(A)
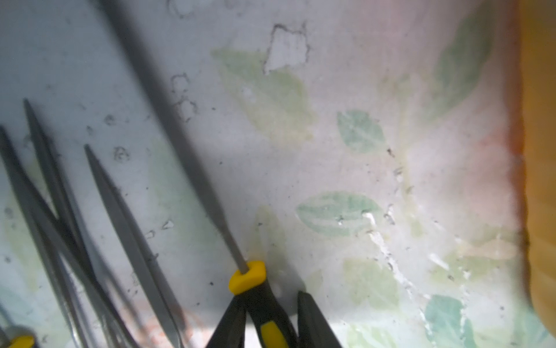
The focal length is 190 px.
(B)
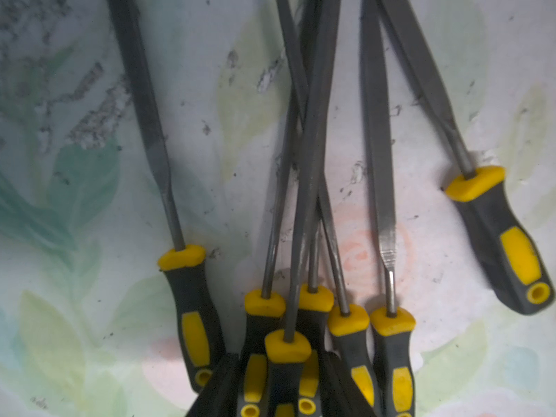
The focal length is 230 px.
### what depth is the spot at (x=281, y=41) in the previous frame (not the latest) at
About 0.065 m.

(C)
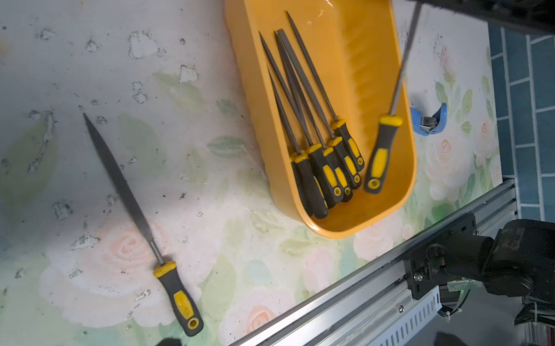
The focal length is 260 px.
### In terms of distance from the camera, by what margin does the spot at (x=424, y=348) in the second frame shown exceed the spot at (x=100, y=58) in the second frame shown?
About 0.034 m.

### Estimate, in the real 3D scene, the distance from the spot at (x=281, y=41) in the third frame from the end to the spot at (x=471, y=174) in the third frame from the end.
About 0.088 m.

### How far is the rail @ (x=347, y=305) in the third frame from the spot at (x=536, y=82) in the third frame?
About 0.554 m.

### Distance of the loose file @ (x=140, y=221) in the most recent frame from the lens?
About 0.215 m.

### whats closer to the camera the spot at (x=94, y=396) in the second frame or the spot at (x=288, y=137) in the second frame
The spot at (x=288, y=137) in the second frame.

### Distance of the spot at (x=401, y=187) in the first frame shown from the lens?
About 0.079 m.

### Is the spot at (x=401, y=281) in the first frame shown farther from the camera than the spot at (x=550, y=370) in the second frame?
No.

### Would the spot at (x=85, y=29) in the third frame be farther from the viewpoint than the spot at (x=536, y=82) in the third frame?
No.

